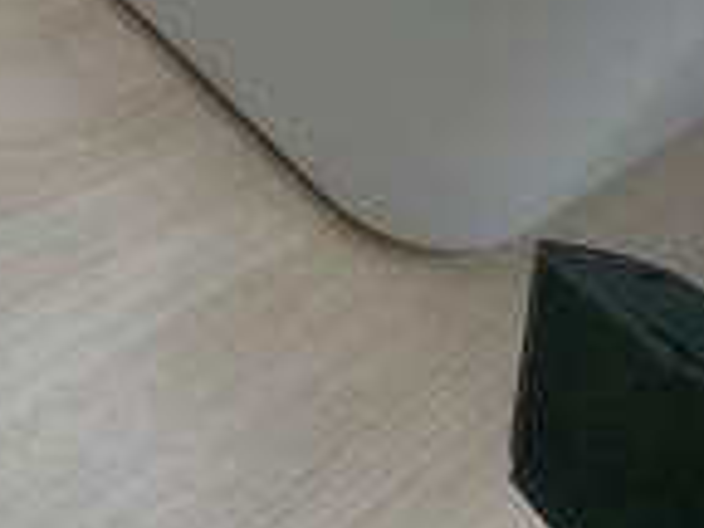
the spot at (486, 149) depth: 21.2cm
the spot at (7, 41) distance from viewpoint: 24.7cm
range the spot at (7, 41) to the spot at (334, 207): 8.9cm
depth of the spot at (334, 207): 24.8cm
